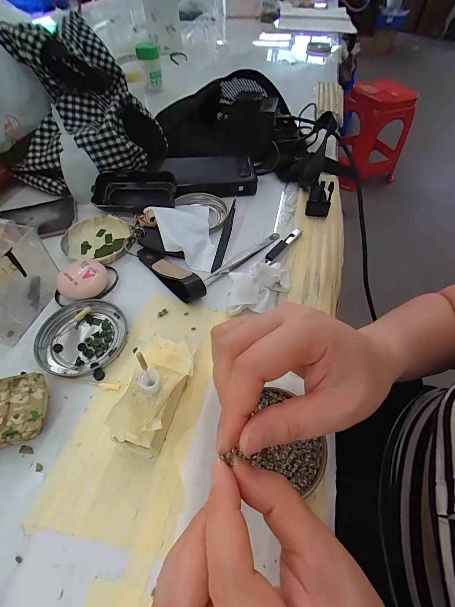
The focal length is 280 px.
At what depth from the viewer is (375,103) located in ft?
4.892

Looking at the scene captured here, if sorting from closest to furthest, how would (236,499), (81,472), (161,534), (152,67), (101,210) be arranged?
(236,499), (161,534), (81,472), (101,210), (152,67)

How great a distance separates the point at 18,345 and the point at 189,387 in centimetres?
16.8

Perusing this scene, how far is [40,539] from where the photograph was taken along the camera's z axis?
18.1 centimetres

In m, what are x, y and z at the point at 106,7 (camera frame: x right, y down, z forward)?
(-0.372, -0.911, 0.864)

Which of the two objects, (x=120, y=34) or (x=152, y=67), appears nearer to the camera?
(x=152, y=67)

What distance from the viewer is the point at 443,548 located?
18.6 cm

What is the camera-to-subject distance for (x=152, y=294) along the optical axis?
11.74 inches

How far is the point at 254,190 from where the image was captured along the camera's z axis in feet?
1.331

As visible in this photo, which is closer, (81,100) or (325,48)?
(81,100)

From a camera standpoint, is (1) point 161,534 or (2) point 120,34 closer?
(1) point 161,534

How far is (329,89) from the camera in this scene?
62.5 cm

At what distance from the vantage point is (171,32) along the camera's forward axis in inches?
32.32

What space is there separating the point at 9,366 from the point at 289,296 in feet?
0.888

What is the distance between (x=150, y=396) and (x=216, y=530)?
0.360 ft

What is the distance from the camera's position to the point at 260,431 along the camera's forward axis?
13.4cm

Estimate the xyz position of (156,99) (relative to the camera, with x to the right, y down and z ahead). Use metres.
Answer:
(-0.169, -0.485, 0.667)

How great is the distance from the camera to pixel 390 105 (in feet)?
4.927

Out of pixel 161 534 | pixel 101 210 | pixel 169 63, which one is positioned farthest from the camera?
pixel 169 63

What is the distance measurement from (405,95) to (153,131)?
1.806 meters

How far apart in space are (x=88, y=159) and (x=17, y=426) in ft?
1.044

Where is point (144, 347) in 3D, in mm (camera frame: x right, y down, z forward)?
(-67, 36, 229)

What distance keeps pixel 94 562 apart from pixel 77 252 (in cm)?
29.0
